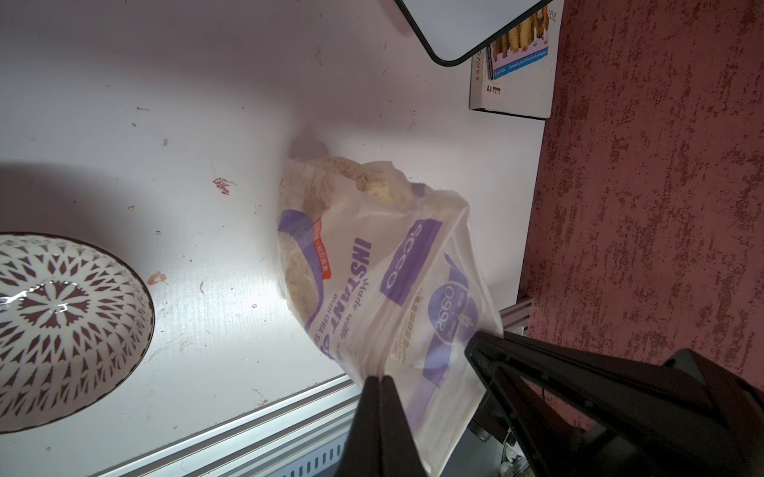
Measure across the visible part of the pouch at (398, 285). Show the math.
Actual size ≈ 9.4 cm
Edges: (323, 353), (468, 225)
Size in the image = √((468 - 323)² + (353 - 225)²) = 193 px
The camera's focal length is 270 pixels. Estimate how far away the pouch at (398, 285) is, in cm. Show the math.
Distance from the camera = focal length × actual size / size in the image = 270 × 9.4 / 193 = 13.2 cm
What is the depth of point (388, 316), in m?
0.112
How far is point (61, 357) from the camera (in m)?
0.191
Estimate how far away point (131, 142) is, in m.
0.206
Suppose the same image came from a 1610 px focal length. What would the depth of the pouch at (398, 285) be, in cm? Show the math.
Distance from the camera = focal length × actual size / size in the image = 1610 × 9.4 / 193 = 78.4 cm
